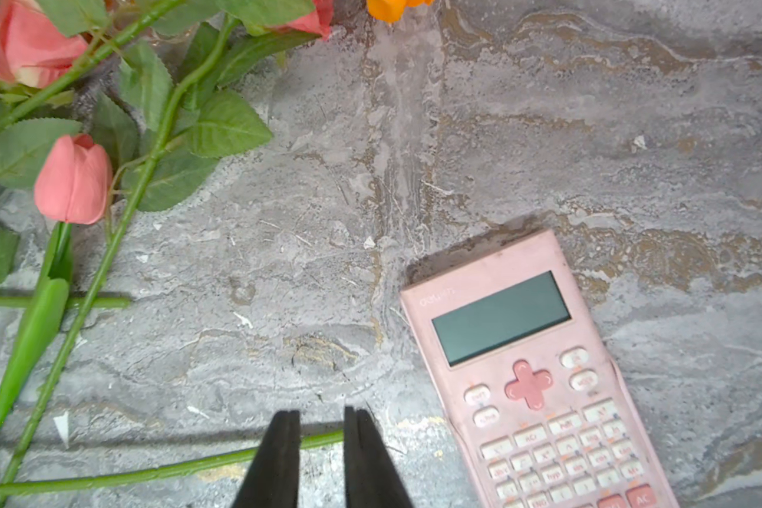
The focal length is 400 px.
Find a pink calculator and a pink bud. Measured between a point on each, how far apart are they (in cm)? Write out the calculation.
Pink calculator: pixel (557, 451), depth ≈ 18.5 cm
Pink bud: pixel (74, 181), depth ≈ 21.0 cm
Difference in the image plane ≈ 27.0 cm
Depth difference = 21.0 - 18.5 = 2.5 cm
Straight-line distance = sqrt(difference in the image plane^2 + depth difference^2) = sqrt(27.0^2 + 2.5^2) = 27.1 cm
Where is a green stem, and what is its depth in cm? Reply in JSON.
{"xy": [78, 299], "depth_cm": 23.5}
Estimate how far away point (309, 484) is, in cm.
21.5
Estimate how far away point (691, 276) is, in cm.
19.6
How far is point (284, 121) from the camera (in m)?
0.228
